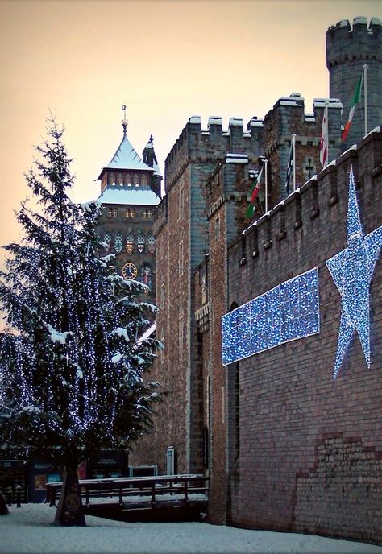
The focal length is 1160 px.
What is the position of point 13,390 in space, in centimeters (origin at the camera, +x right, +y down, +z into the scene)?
(-452, 288, 2964)

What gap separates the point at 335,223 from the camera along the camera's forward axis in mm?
23828

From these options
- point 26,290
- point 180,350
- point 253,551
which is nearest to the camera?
point 253,551

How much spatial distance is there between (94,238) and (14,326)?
10.3ft

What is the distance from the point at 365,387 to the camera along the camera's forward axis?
71.1ft

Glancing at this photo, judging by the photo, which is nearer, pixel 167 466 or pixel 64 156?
pixel 64 156

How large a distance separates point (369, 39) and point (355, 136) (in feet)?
21.1

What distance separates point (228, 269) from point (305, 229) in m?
8.60

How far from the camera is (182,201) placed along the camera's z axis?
163 feet

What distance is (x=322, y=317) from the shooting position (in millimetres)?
24484

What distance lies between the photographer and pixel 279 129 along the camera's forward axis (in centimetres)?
3788

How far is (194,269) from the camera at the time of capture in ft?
154

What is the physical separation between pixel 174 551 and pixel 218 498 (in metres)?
14.2

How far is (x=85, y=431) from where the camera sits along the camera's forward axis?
29297 millimetres

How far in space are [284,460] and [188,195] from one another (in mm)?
22484

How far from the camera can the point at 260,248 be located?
30203 mm

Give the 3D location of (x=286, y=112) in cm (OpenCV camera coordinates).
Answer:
(315, -544, 3841)

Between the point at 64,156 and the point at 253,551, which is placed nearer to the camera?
the point at 253,551

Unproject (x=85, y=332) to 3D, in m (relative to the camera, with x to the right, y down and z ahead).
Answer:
(-2.74, 1.45, 30.09)

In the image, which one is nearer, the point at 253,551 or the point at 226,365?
the point at 253,551

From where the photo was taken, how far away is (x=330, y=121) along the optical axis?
124ft

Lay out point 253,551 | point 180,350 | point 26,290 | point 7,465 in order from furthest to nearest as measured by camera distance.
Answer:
point 180,350 → point 7,465 → point 26,290 → point 253,551

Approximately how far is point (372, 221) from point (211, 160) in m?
26.5
